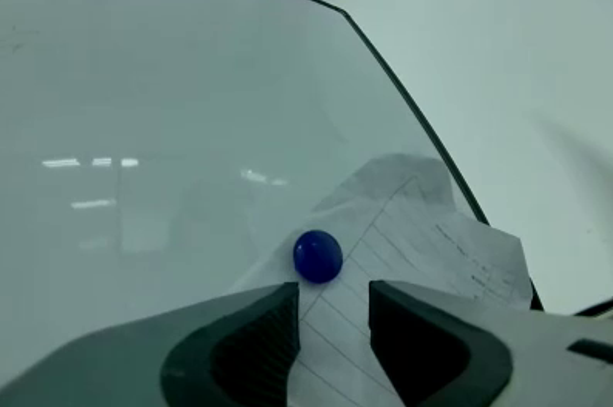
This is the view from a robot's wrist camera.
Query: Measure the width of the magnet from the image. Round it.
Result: 1 in
